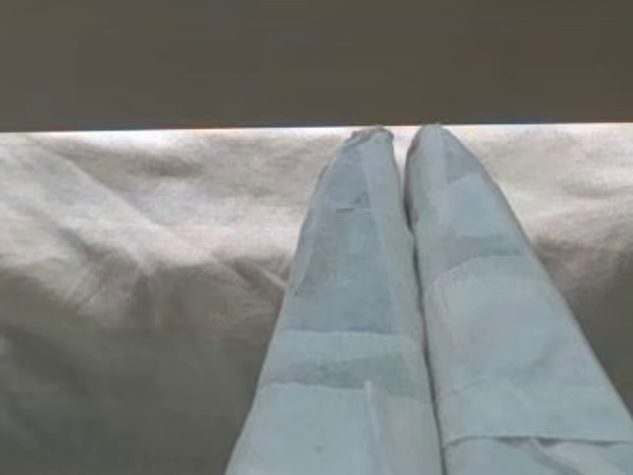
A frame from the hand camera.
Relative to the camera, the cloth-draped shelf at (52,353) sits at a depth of 0.742 metres.
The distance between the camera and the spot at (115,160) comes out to 0.759 metres.
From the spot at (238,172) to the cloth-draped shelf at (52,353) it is 0.182 metres.
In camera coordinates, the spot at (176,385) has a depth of 0.746 metres.
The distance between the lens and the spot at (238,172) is 0.750 metres.
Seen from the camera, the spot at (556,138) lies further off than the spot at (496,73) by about 0.290 metres.
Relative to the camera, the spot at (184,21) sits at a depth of 0.428 metres.
